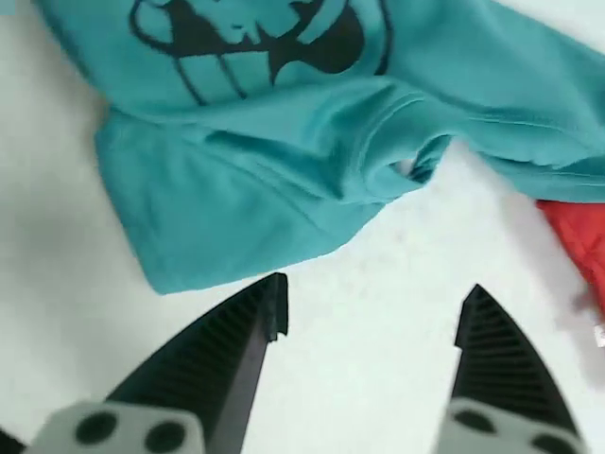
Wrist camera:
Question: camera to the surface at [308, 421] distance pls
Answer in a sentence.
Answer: Judging by eye, the surface at [308, 421] is 0.276 metres from the camera.

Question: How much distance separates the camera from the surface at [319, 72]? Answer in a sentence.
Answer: The distance from the camera to the surface at [319, 72] comes out to 0.218 metres.

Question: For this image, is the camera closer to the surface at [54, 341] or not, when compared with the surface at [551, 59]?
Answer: No.

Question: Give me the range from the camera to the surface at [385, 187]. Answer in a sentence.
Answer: The distance from the camera to the surface at [385, 187] is 0.226 metres.

